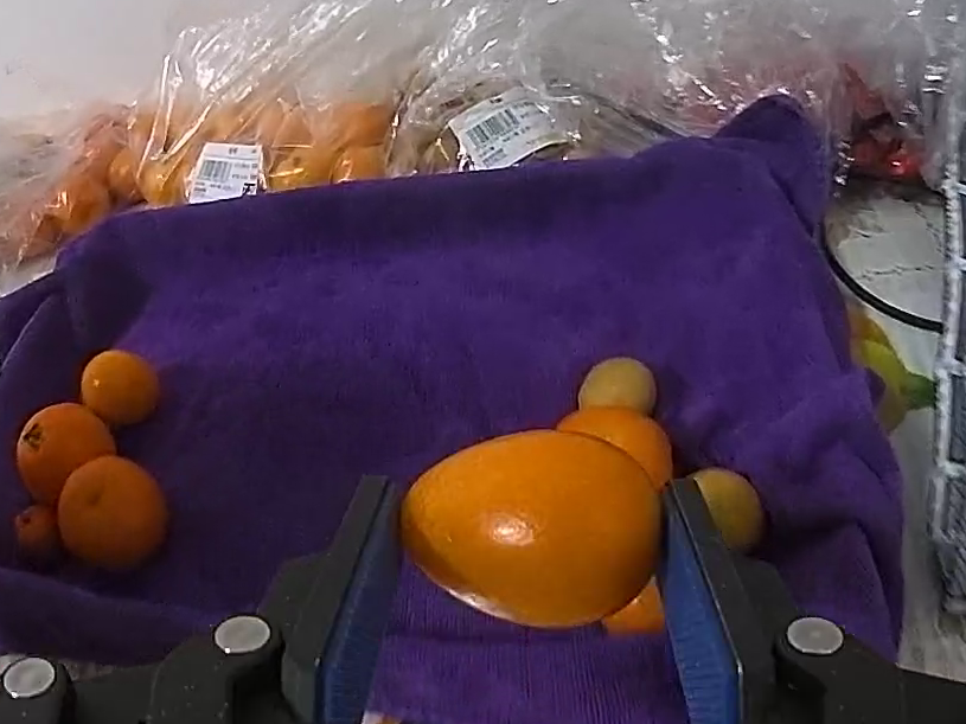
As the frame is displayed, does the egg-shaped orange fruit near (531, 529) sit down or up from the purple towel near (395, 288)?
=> down
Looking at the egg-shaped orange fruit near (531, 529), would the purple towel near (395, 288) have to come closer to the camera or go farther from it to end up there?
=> closer
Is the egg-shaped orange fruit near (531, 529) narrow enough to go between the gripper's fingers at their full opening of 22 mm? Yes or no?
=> No.
